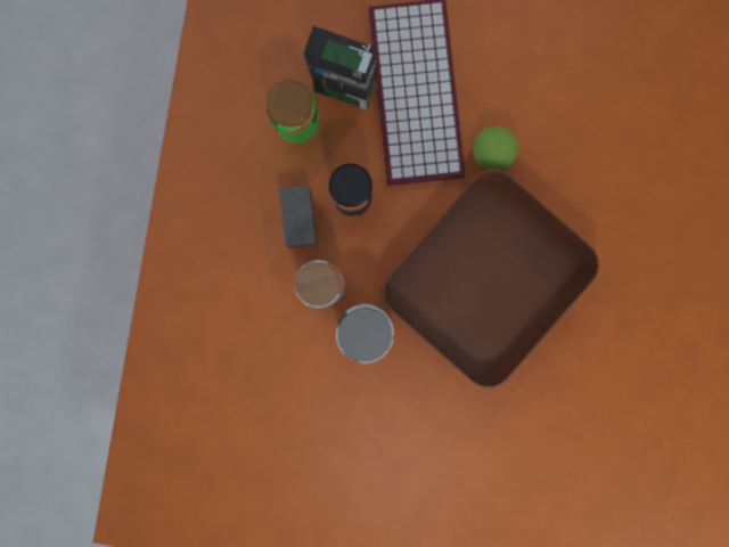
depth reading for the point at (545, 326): 100.5 cm
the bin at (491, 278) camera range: 104.9 cm
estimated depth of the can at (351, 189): 93.6 cm
